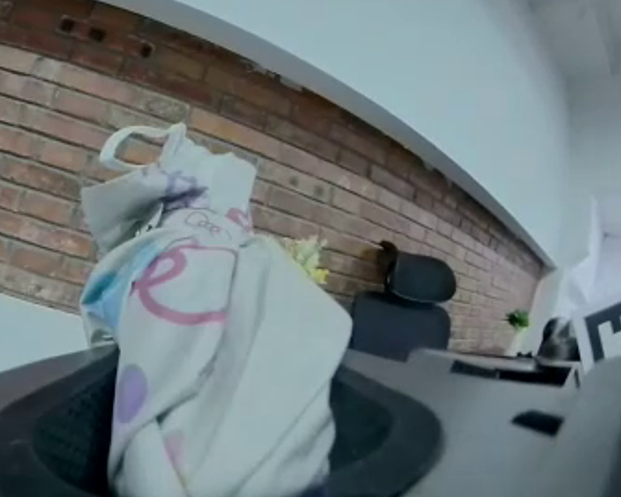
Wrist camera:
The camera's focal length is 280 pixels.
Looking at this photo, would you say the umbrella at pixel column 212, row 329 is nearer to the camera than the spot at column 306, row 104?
yes

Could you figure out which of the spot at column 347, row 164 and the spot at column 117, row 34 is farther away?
the spot at column 347, row 164

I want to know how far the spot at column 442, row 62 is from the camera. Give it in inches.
32.1 inches

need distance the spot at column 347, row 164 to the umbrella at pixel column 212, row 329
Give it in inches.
31.7 inches

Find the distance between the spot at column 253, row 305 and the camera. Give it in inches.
3.3 inches

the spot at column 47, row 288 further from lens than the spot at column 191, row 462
yes

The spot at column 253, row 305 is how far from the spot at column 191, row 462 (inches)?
1.8 inches

